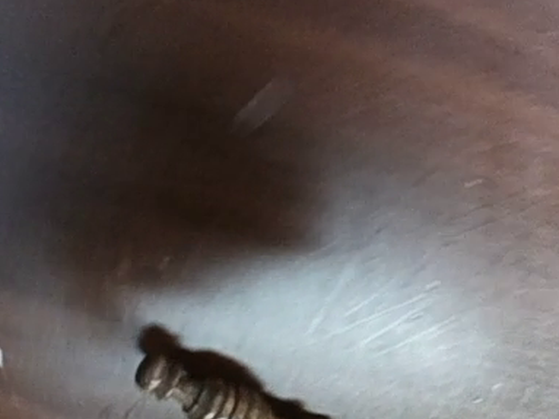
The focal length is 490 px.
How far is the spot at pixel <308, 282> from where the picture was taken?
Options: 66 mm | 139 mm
139 mm
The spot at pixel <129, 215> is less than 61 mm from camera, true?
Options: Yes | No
No
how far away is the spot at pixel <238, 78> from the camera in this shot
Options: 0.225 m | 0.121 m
0.121 m
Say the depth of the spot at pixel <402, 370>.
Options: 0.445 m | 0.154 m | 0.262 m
0.154 m
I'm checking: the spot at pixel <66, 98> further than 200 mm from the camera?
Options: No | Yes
No
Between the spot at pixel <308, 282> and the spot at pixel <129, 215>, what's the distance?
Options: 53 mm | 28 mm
53 mm
